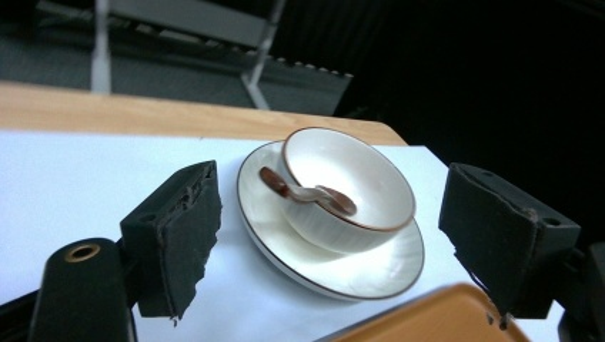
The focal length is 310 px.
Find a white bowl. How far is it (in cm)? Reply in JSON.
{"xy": [328, 160], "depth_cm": 28.5}
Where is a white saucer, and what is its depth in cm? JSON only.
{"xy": [373, 274], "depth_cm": 25.8}
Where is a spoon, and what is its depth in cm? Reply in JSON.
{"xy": [320, 194], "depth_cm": 20.7}
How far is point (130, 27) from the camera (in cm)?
176.4
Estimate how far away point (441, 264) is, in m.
0.325
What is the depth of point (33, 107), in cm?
28.6
